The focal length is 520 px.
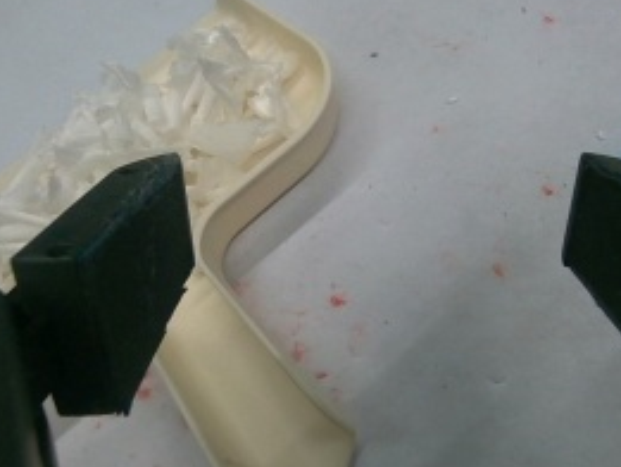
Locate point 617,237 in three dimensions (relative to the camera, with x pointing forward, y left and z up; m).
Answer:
(0.084, -0.053, -0.001)

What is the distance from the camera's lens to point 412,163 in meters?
0.16

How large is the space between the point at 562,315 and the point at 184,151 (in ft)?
0.40

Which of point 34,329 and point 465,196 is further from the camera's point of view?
point 465,196

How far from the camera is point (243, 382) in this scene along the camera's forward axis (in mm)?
146

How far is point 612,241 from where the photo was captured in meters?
0.09

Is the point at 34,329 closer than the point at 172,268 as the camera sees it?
Yes

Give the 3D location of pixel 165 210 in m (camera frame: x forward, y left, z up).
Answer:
(0.096, 0.026, 0.004)

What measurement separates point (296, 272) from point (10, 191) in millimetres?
92

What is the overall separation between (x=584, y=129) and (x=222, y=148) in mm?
113

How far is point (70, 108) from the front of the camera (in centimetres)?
22.7

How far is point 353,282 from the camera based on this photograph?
151mm

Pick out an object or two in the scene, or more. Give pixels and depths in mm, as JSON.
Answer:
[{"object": "shreds", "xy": [143, 127], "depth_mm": 167}]

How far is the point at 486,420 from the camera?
0.12 m

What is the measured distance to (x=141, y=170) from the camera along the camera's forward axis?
0.10m

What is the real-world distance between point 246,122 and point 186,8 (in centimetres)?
10.4

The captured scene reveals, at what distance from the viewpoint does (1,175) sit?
215mm
